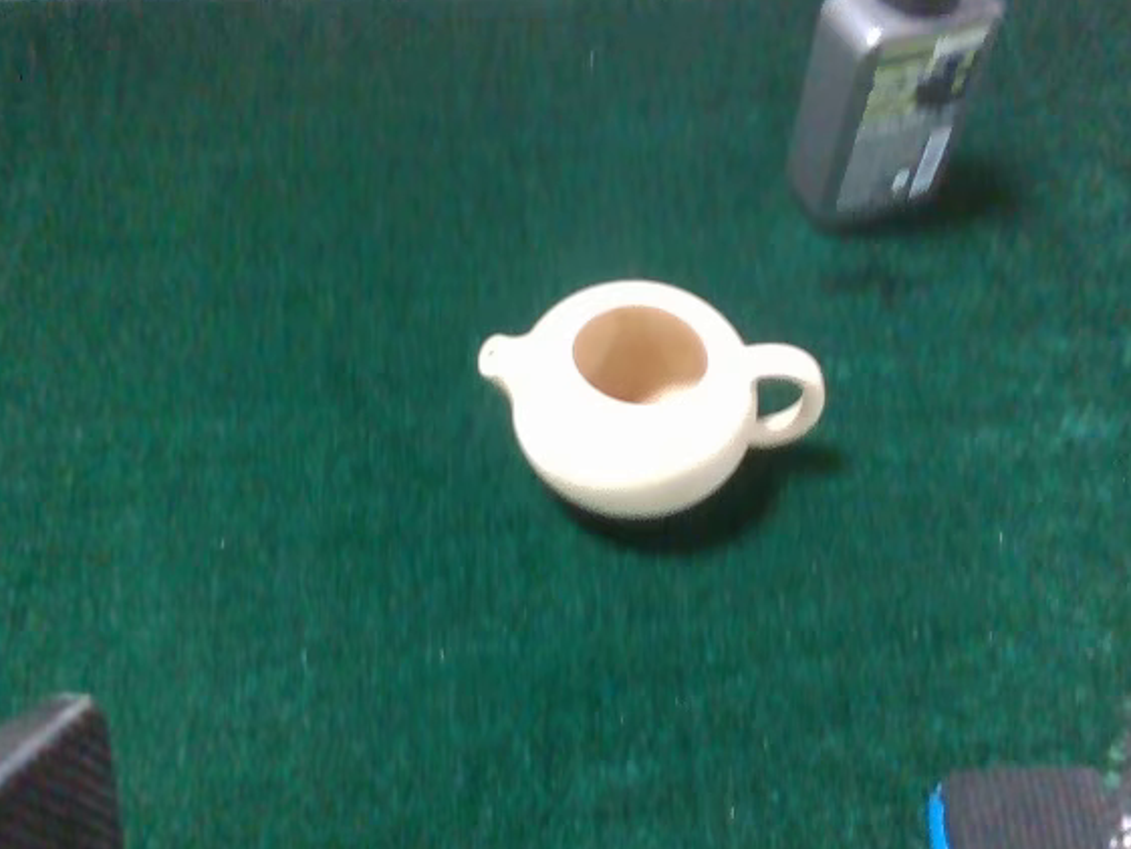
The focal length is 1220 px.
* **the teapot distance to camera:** 442 millimeters.
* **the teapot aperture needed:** 83 millimeters.
